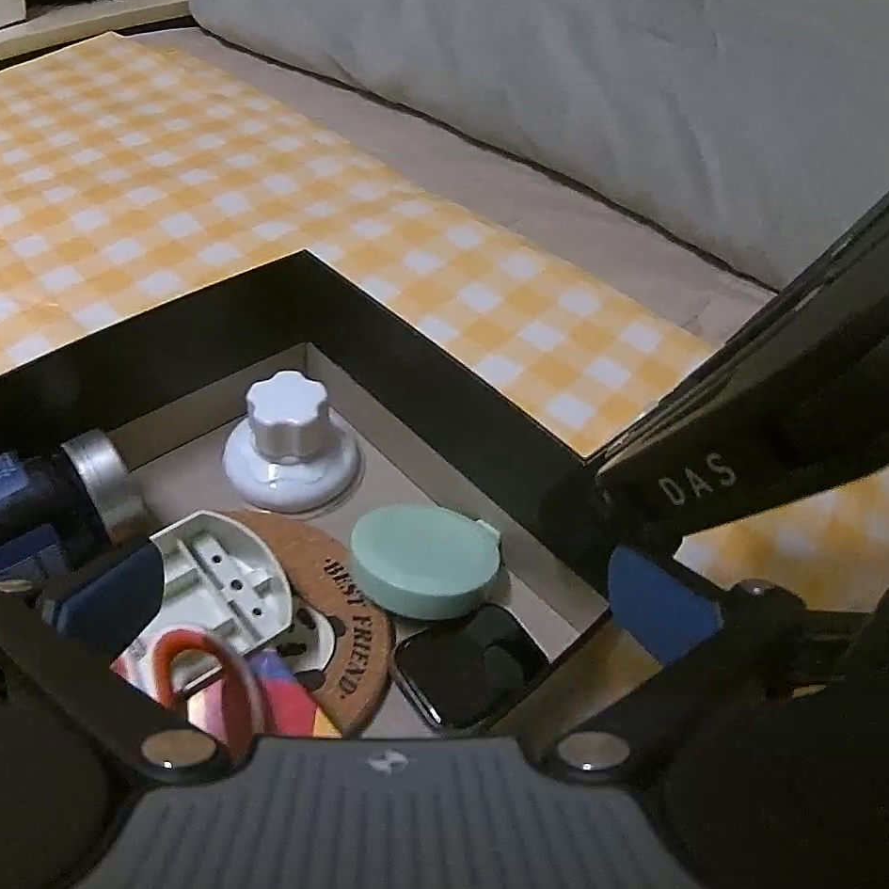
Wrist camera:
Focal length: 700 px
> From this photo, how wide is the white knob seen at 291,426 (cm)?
2.8 cm
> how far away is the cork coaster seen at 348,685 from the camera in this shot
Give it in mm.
194 mm
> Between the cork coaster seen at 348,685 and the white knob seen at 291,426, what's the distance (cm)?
8.9 cm
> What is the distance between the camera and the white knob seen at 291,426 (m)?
0.238 m
